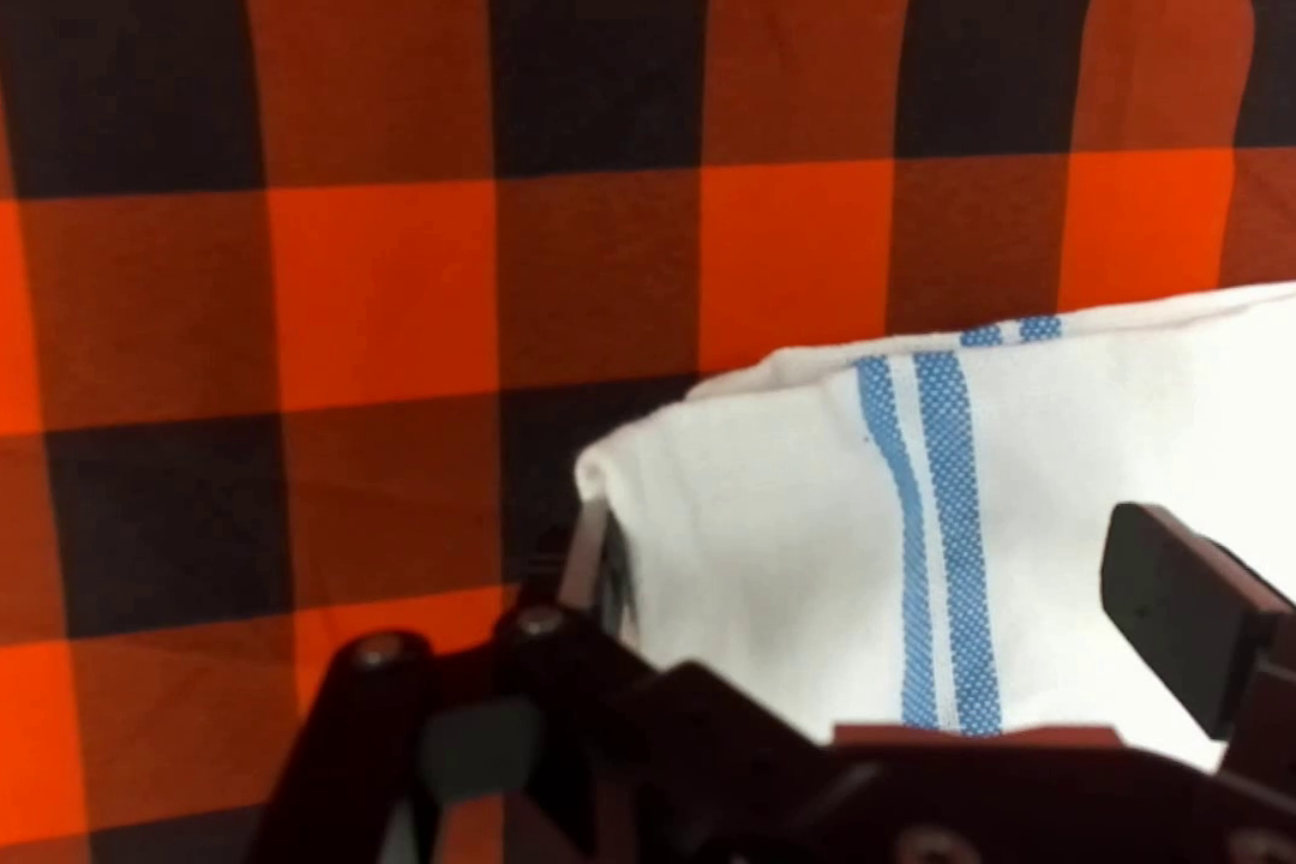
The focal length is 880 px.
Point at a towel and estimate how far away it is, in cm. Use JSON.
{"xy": [870, 490], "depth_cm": 18.1}
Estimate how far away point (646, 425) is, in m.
0.174
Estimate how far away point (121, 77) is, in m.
0.150
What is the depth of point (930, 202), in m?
0.182
